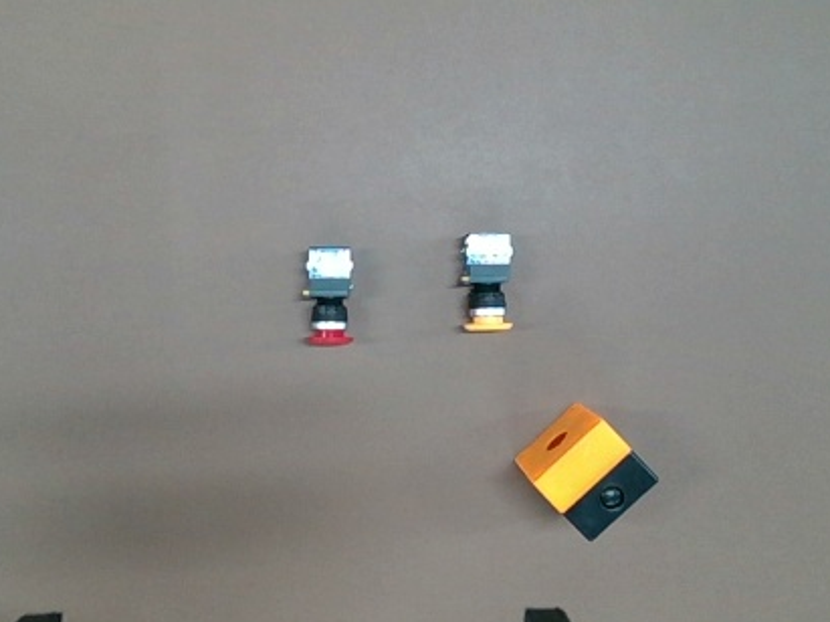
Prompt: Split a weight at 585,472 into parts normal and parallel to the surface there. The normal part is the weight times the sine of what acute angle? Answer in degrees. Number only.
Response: 85

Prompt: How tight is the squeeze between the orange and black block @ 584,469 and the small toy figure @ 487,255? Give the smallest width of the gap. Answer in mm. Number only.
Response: 79

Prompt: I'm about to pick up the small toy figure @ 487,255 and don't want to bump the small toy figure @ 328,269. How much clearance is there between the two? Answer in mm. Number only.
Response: 87

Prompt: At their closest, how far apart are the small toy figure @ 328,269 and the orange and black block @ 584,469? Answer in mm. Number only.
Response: 162

